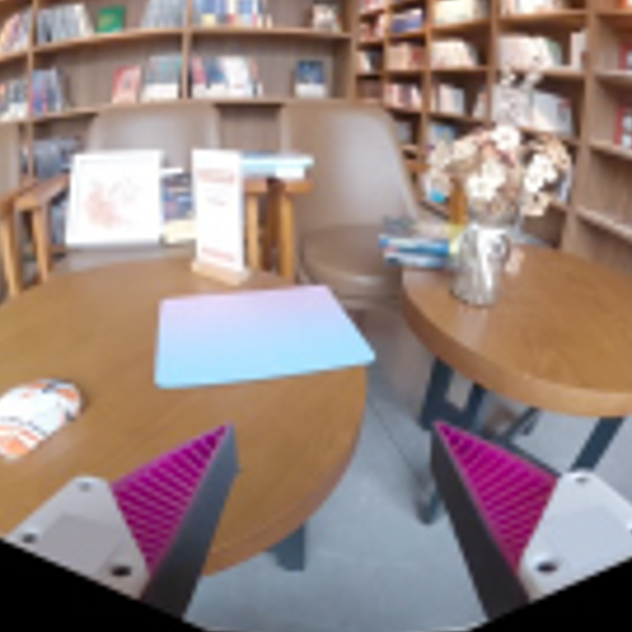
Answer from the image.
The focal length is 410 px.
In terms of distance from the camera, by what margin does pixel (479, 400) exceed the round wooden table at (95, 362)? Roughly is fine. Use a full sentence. Relative to the camera, pixel (479, 400) is deeper than the round wooden table at (95, 362) by 0.16 meters.
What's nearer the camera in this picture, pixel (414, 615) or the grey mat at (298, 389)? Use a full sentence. I can't answer that: there isn't a grey mat in the photo.
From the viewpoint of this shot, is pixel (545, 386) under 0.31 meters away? No
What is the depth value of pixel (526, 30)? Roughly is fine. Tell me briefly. The z-distance from the camera to pixel (526, 30) is 1.83 meters.
